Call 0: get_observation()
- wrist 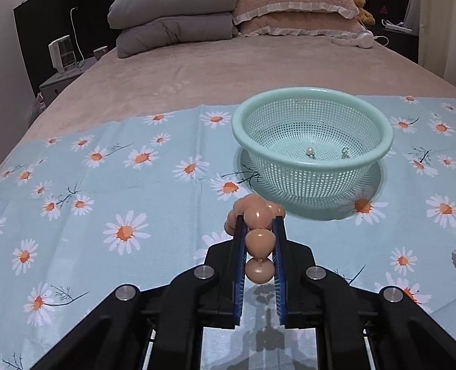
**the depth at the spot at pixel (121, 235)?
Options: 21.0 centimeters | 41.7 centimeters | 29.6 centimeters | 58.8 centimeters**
29.6 centimeters

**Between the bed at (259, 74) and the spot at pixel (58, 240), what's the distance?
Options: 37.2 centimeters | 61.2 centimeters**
61.2 centimeters

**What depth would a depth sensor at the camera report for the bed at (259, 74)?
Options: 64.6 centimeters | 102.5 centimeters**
64.6 centimeters

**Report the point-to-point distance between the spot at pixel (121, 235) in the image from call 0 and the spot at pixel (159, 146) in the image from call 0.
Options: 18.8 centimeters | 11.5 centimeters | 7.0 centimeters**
18.8 centimeters

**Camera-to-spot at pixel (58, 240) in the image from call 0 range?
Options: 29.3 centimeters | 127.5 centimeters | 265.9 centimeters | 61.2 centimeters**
29.3 centimeters

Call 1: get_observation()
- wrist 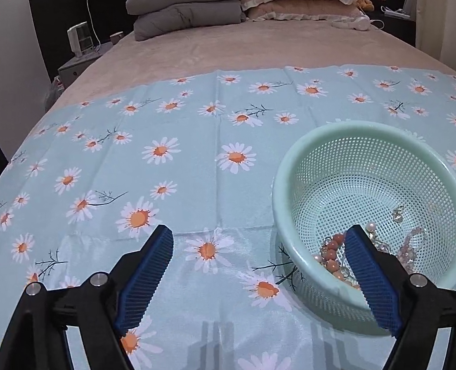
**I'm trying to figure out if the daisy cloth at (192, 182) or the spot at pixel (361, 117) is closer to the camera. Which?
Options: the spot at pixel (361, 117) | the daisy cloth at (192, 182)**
the daisy cloth at (192, 182)

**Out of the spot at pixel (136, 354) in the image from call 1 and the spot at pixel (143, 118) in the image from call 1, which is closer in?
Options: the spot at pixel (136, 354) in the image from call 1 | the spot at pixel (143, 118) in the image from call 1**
the spot at pixel (136, 354) in the image from call 1

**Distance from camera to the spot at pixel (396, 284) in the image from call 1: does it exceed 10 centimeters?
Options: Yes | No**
No

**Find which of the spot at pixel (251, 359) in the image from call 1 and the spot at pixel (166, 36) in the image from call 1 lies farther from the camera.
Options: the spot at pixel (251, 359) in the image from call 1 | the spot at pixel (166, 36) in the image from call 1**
the spot at pixel (166, 36) in the image from call 1

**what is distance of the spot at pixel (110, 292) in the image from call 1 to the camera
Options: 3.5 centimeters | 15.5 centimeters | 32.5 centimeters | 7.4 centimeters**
7.4 centimeters

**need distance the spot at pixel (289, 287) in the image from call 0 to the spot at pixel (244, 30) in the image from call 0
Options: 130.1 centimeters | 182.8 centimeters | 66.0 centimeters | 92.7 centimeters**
130.1 centimeters

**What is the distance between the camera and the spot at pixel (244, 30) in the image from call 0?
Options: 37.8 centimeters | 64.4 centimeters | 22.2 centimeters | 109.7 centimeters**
109.7 centimeters

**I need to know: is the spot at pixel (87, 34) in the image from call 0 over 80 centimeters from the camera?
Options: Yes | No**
Yes

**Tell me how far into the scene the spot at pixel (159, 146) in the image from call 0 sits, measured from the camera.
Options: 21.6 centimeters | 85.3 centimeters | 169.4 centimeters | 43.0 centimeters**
43.0 centimeters

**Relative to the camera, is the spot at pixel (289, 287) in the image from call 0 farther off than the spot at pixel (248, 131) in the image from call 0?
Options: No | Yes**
No

